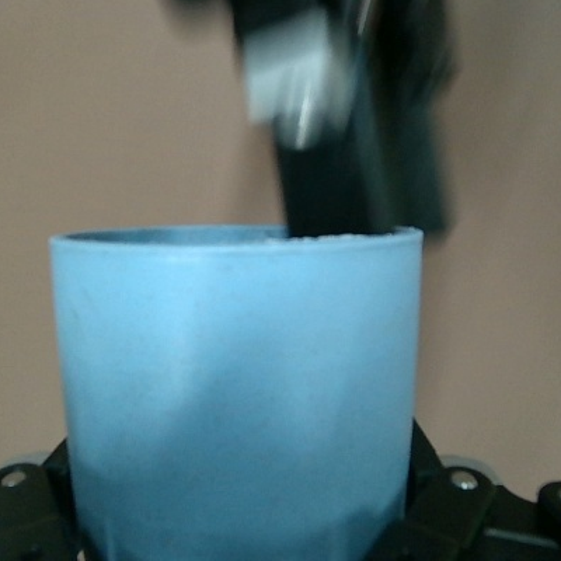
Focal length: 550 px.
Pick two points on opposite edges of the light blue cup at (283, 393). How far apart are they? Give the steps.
True size ≈ 6.7 cm
Opposite edges: (65, 393), (413, 393)
Apparent size = 413 - 65 = 348 px
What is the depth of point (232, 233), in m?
0.160
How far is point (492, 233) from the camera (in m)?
0.400
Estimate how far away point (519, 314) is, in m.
0.397
